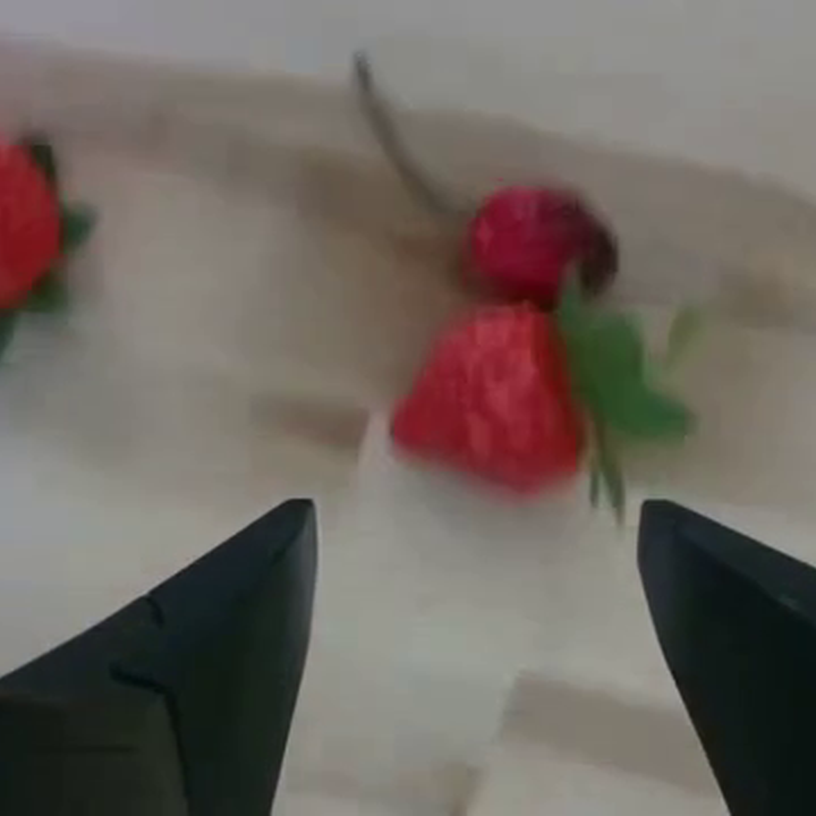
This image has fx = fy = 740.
<question>After flipping this image so left swaps with right, is the cherry located at 533,239 on the left or right?
a: left b: right</question>
<answer>a: left</answer>
<question>Which border of the image, left or right, is nearer to the cherry located at 533,239?
a: right b: left</question>
<answer>a: right</answer>
